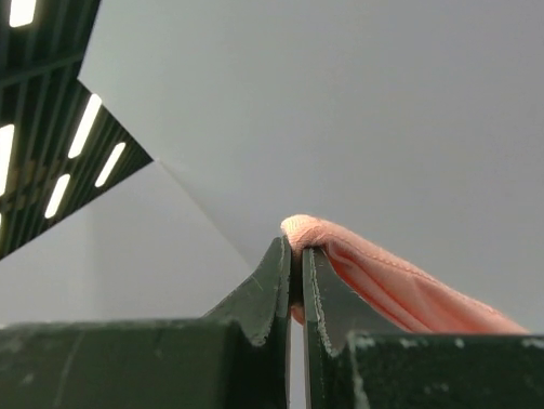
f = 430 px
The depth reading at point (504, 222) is 62.1 cm.
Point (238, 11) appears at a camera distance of 70.4 cm.
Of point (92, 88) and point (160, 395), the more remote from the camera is point (92, 88).
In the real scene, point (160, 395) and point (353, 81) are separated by 66.2 cm, point to point.
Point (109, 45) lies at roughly 95.4 cm from the camera.
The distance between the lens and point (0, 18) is 226.2 cm.
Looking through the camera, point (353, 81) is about 64.7 cm away.
